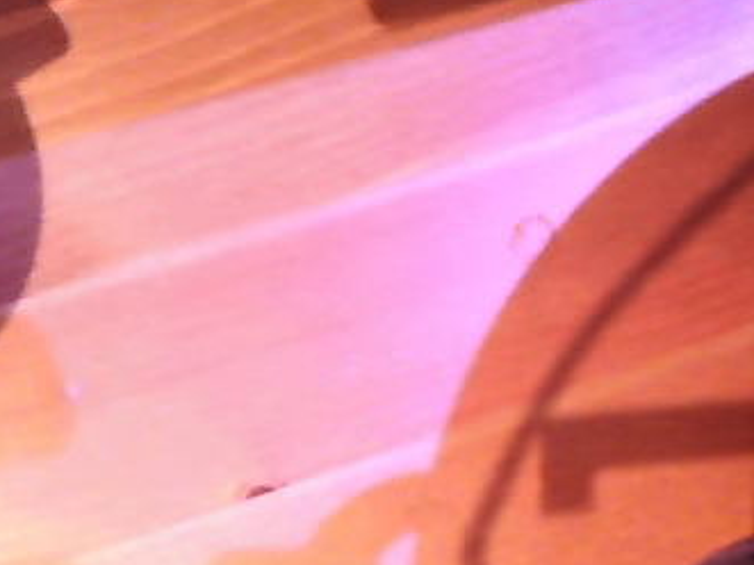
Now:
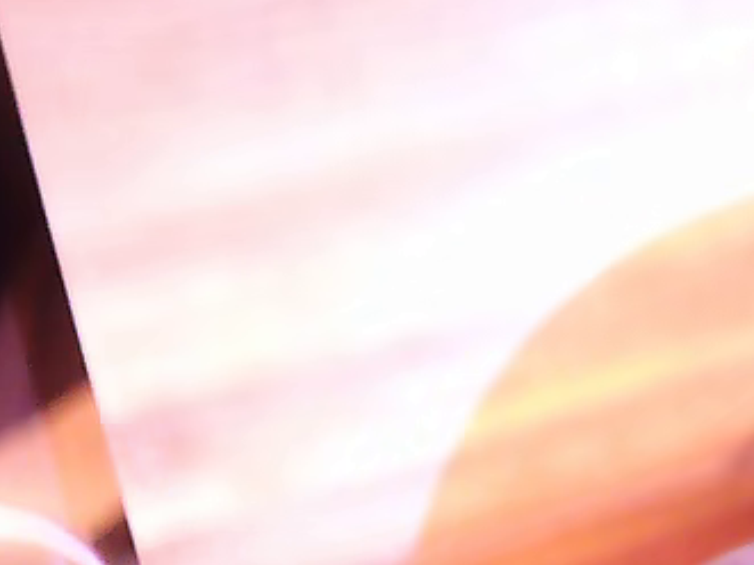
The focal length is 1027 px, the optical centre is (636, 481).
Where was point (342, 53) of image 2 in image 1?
out of view
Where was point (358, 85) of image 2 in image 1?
out of view
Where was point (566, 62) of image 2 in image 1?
out of view
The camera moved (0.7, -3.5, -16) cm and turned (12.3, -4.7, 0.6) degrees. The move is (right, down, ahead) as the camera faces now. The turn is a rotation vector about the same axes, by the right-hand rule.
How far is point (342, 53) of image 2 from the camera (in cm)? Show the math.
In image 1: out of view, so can't triangulate
Estimated depth ≈ 22.8 cm
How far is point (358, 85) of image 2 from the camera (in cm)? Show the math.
In image 1: out of view, so can't triangulate
Estimated depth ≈ 22.7 cm
